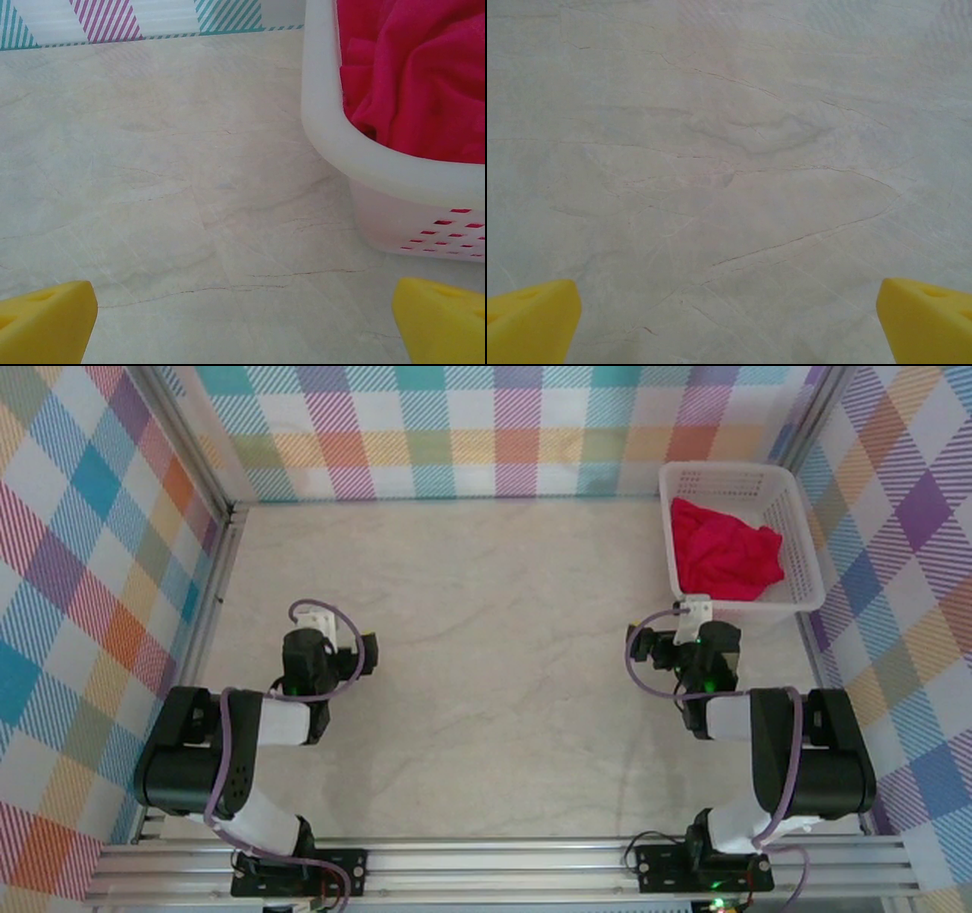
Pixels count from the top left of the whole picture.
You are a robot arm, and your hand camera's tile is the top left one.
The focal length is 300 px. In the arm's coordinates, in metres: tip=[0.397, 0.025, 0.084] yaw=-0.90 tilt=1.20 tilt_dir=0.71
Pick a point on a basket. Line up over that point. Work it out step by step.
Basket: at (322, 98)
Where the gripper would land: (257, 351)
Offset right in the image ≈ 0.031 m
Offset up in the image ≈ 0.050 m
Image right, in the arm's axes = (cos(yaw), sin(yaw)) = (cos(-0.90), sin(-0.90)) = (0.622, -0.783)
Image up, in the arm's axes = (-sin(yaw), cos(yaw)) = (0.783, 0.622)
Move = offset right × image right + offset up × image up = 0.031 × (0.622, -0.783) + 0.050 × (0.783, 0.622) = (0.058, 0.007) m
New position = tip + move = (0.397, 0.025) + (0.058, 0.007) = (0.455, 0.032) m
Length of the move = √(0.058² + 0.007²) = 0.058 m
Lined up to begin with (within 0.02 m)? 0.058 ≥ 0.02, so no
